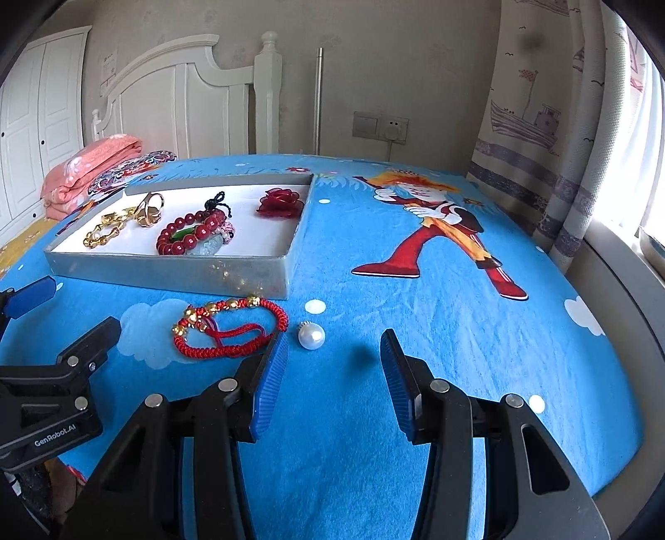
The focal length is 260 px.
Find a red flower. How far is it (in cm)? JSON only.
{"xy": [280, 203], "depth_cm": 23.3}
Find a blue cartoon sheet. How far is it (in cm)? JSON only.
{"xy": [412, 252], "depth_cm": 21.5}
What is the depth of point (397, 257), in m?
0.207
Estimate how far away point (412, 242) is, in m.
0.229
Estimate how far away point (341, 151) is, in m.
0.797
